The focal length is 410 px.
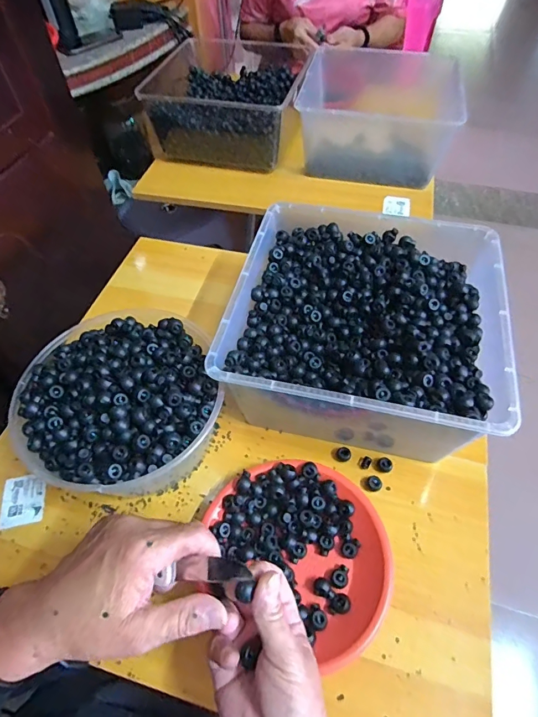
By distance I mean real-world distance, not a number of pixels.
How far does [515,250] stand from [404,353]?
3.709ft

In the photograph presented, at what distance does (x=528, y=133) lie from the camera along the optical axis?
1.95 metres

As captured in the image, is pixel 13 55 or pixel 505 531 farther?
pixel 505 531

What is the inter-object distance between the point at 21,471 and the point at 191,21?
1301 millimetres

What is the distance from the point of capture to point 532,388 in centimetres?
110.3

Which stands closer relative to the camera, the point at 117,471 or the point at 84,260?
the point at 117,471

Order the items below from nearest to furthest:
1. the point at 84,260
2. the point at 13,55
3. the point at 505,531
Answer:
the point at 13,55, the point at 84,260, the point at 505,531

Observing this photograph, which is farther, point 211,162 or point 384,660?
point 211,162

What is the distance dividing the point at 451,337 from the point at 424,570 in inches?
9.97

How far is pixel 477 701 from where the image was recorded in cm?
36.4

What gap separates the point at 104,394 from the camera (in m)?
0.43

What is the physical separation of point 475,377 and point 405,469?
134 millimetres

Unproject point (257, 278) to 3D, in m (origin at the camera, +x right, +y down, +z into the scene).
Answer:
(-0.015, -0.103, 0.526)

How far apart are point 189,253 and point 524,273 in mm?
1088

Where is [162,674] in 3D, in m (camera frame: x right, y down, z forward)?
(-0.100, 0.296, 0.385)

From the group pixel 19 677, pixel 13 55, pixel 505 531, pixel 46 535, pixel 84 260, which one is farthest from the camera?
pixel 505 531

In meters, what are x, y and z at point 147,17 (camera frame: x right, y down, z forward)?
(-0.319, -0.895, 1.078)

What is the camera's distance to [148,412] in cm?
43.3

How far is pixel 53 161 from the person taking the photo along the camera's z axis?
25.89 inches

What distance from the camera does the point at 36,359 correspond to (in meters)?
0.48

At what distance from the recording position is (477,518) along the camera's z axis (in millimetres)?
452

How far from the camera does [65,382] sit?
45.4 centimetres

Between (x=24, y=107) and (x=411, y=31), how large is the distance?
1577 millimetres
